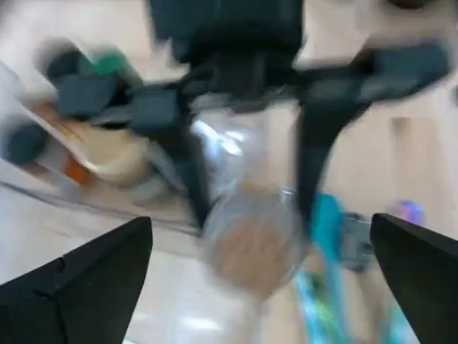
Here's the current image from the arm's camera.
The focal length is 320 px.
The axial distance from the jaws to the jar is 0.8 in.
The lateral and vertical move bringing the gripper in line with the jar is 0.0 in left and 0.7 in down.
